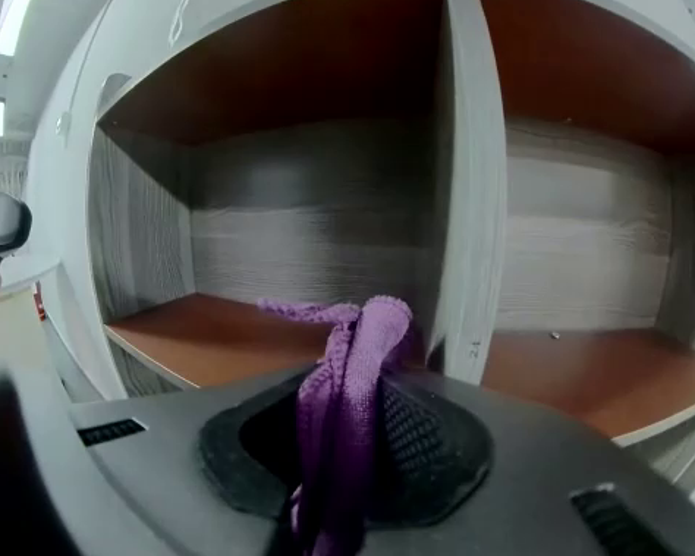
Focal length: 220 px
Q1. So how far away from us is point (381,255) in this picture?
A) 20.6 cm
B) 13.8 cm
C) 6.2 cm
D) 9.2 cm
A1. A

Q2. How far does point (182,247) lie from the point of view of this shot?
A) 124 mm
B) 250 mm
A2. B

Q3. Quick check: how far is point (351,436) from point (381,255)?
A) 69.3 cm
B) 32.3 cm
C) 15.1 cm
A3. C

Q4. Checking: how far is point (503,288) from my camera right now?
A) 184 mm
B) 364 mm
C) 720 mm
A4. A

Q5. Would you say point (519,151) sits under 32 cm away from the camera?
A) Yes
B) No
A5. A

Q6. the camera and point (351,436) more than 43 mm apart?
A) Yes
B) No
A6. A

